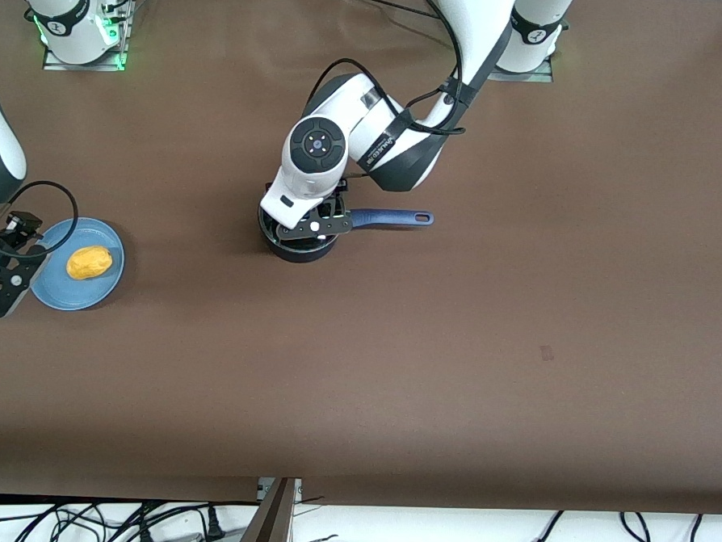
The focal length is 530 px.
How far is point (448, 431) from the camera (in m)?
0.995
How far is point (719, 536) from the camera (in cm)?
95.1
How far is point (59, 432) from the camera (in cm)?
99.0
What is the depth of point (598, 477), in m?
0.971
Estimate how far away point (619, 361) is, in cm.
103.7
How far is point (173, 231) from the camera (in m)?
1.126
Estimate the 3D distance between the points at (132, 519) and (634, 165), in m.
1.267
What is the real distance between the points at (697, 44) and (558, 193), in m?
0.571
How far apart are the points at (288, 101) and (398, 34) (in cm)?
32.9
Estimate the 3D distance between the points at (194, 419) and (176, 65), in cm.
81.1
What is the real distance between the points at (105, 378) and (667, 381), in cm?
109.4
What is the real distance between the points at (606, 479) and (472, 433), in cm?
24.9
